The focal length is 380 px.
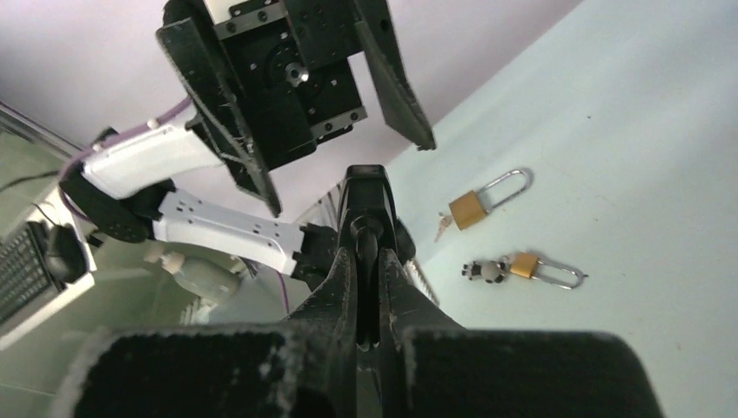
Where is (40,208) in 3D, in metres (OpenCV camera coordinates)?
(-0.595, -0.004, 0.665)

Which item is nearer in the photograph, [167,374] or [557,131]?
[167,374]

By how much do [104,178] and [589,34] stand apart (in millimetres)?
764

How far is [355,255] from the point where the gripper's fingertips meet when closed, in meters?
0.022

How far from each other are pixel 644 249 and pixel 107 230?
63.7cm

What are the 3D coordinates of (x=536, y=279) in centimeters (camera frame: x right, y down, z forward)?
(20.3, 8.4, 46.0)

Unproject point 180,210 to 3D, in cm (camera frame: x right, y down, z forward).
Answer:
(-25.9, 0.0, 50.4)

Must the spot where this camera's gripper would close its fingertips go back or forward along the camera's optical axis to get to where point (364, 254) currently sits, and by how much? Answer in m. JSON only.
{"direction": "back", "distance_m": 0.021}

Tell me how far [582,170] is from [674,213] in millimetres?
123

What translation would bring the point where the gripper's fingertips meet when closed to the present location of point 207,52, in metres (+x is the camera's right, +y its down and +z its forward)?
(-0.090, -0.104, 0.055)

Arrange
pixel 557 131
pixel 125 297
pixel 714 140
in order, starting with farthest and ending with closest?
pixel 125 297 → pixel 557 131 → pixel 714 140

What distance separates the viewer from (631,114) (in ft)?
1.658

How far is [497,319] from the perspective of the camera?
464 millimetres

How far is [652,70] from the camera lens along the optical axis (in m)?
0.523

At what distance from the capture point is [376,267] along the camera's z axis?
0.116 m

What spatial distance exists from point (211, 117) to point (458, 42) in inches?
26.47

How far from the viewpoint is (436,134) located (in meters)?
0.754

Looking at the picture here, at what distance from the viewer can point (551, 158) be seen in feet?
1.793

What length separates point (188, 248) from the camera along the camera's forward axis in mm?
856

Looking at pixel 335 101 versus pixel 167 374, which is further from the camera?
pixel 335 101

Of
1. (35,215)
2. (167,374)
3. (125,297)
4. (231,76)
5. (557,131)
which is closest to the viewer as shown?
(167,374)

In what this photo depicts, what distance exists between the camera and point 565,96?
59.6 cm

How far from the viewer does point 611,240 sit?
1.412 feet

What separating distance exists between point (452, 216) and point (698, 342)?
0.334m

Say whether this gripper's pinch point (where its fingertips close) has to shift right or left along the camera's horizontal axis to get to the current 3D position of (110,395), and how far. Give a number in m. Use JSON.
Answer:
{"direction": "left", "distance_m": 0.021}

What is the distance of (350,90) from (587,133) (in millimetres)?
421
